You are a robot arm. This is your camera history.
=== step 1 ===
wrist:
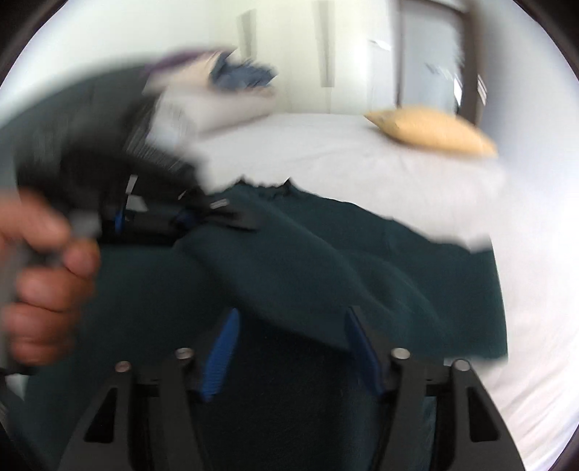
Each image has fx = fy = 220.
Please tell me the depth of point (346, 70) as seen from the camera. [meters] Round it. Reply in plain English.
Its depth is about 1.8 meters.
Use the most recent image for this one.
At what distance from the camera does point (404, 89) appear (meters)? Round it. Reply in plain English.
Close to 2.3 meters.
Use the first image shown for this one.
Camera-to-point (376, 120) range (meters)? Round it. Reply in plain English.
Maybe 0.8 meters.
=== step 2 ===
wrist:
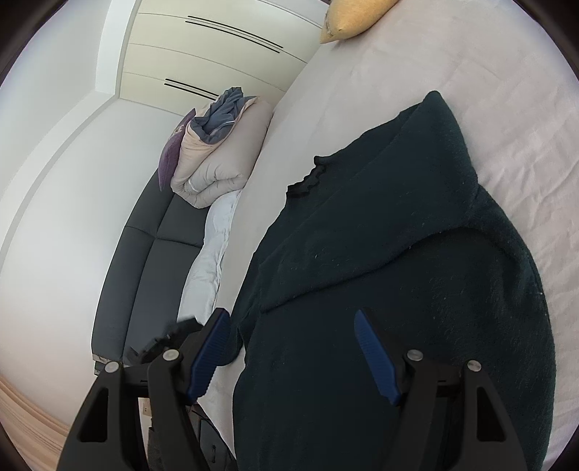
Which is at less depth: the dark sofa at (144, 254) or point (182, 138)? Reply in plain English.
It looks like point (182, 138) is nearer.
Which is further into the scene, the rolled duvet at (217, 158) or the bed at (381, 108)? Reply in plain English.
The rolled duvet is further.
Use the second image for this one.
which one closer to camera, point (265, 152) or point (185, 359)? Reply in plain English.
Point (185, 359) sits closer.
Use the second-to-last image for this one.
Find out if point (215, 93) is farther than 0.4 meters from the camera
yep
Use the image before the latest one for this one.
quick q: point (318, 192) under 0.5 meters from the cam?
yep
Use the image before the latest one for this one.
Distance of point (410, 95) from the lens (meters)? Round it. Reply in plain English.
Looks like 2.4 meters.
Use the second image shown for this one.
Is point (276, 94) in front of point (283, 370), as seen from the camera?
nope
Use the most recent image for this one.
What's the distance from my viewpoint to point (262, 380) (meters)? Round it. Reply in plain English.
I'd estimate 0.3 meters.
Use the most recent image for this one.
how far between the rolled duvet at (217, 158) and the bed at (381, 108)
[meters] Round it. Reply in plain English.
Roughly 1.0 meters in a straight line.
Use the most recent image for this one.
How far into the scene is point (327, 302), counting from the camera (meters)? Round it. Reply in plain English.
I'd say 0.2 meters.
